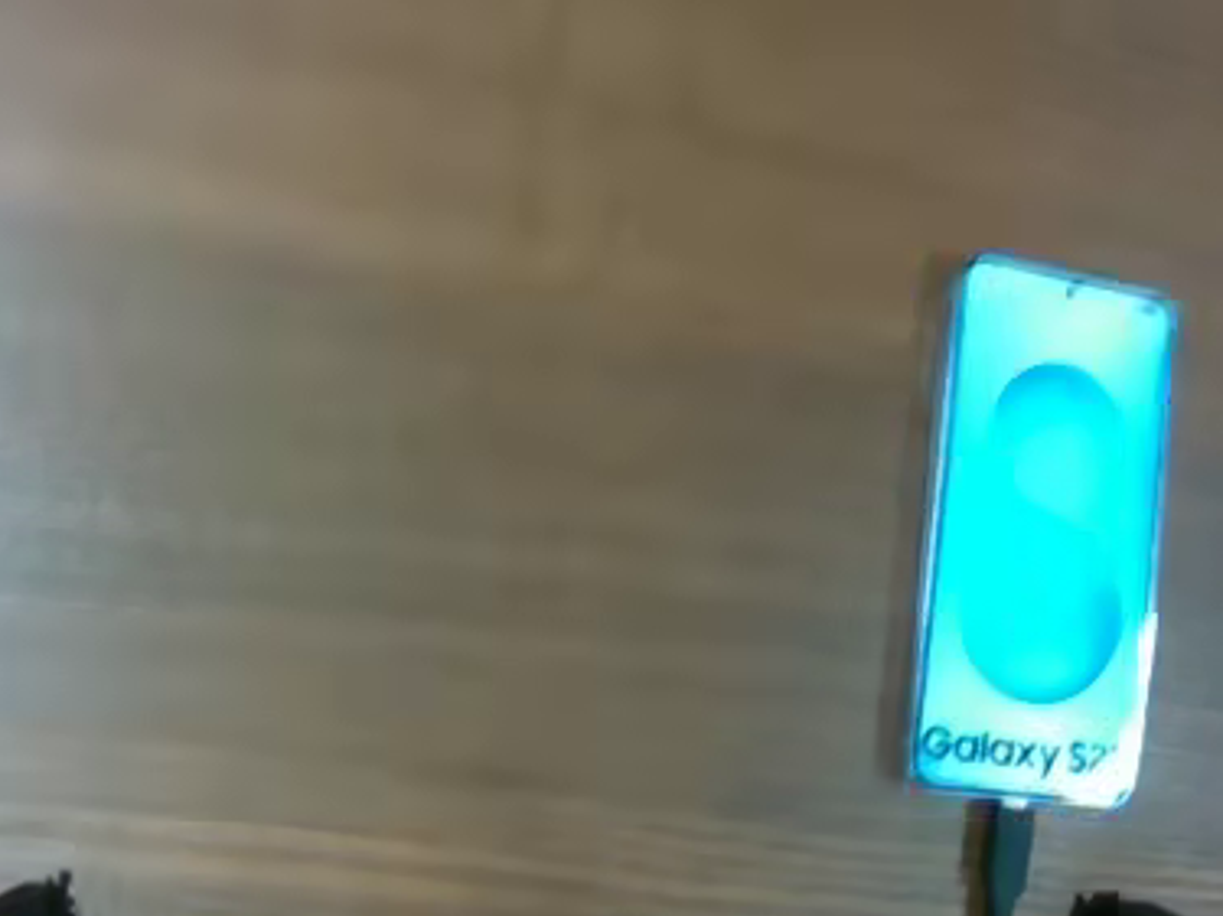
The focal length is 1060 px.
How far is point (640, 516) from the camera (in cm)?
27.1
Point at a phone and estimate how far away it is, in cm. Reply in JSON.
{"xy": [1048, 444], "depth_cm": 29.0}
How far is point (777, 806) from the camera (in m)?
0.28
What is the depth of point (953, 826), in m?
0.29
